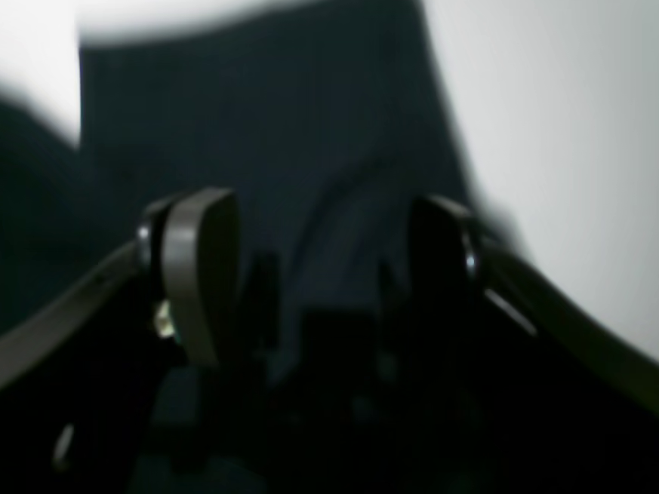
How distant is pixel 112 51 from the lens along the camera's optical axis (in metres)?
0.199

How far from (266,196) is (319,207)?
1.10 inches

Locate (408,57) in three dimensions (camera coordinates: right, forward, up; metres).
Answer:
(0.044, 0.232, 0.106)

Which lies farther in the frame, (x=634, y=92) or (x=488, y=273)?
(x=634, y=92)

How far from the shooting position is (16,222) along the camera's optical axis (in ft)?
0.601

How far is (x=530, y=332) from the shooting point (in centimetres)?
6.9

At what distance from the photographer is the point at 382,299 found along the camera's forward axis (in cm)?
21.7

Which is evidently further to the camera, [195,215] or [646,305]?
[646,305]

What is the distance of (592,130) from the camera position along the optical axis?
25.5 cm

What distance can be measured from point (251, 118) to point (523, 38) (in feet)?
0.555

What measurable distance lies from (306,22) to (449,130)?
0.098 meters

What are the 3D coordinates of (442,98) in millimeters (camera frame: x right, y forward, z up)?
(63, 235, 84)

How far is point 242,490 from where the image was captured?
0.636 ft

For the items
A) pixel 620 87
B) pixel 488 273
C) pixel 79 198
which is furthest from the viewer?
pixel 620 87

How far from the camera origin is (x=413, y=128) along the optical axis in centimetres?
22.9

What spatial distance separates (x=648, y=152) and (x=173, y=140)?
0.283 metres

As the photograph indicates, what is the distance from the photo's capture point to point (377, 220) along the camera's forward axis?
220mm

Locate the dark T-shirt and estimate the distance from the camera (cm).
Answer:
(257, 112), 21.1 cm
